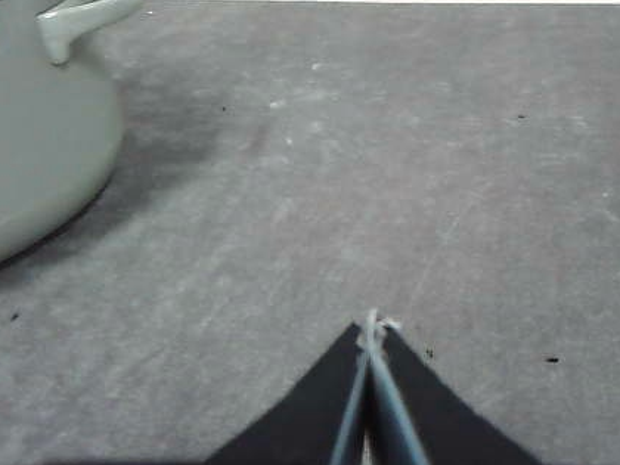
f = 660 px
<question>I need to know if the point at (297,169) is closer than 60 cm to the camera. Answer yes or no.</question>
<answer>yes</answer>
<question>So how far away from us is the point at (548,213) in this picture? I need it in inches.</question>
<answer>14.4</answer>
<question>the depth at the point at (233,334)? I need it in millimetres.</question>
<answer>308</answer>
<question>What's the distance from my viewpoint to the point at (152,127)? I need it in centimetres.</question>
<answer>49.0</answer>
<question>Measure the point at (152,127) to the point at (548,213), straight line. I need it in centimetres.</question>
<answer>28.4</answer>
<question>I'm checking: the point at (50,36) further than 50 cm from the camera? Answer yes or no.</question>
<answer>no</answer>
